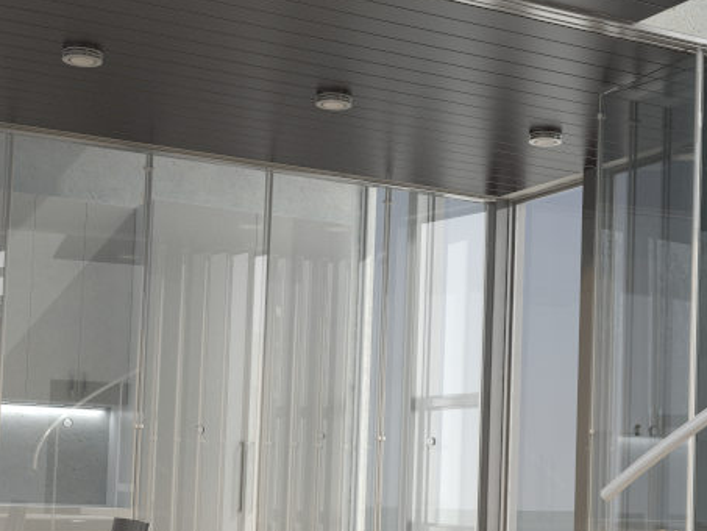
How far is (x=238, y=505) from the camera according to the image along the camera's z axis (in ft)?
22.6

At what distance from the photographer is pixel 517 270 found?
7723 millimetres

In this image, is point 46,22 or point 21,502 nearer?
point 46,22

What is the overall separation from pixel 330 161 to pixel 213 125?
2.69ft

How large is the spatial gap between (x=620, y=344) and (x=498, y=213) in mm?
2588

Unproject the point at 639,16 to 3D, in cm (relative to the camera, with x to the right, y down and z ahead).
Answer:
(96, -83, 475)

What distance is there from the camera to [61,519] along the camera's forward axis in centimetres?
647

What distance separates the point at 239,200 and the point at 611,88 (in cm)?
224

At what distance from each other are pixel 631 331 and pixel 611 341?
0.14 m

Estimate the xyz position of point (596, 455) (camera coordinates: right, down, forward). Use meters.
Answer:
(0.95, 0.74, 5.34)

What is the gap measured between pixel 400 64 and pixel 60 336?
88.8 inches

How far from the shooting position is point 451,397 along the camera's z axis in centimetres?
753

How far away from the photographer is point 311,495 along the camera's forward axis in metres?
7.07

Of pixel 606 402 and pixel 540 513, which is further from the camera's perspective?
pixel 540 513

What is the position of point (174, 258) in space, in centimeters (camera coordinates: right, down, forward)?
(-88, -3, 687)

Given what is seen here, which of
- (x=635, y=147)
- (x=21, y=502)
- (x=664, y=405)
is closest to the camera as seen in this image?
(x=664, y=405)

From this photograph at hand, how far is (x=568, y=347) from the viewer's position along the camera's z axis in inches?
284

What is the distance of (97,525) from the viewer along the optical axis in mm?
6523

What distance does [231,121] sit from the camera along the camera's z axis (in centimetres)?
633

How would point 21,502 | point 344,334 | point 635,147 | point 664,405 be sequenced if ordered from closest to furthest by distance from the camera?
point 664,405
point 635,147
point 21,502
point 344,334

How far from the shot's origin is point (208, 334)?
692 cm

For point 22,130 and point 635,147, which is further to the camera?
point 22,130

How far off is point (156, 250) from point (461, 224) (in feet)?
5.87
